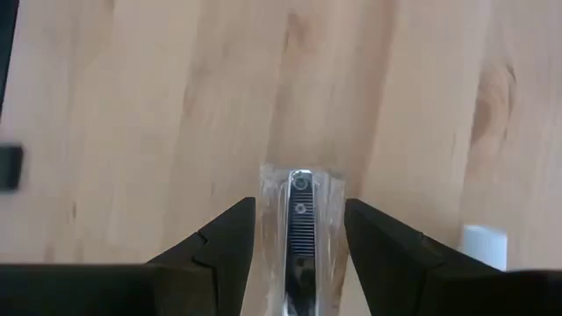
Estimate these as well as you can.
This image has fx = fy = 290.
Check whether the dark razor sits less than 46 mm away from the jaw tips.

Yep.

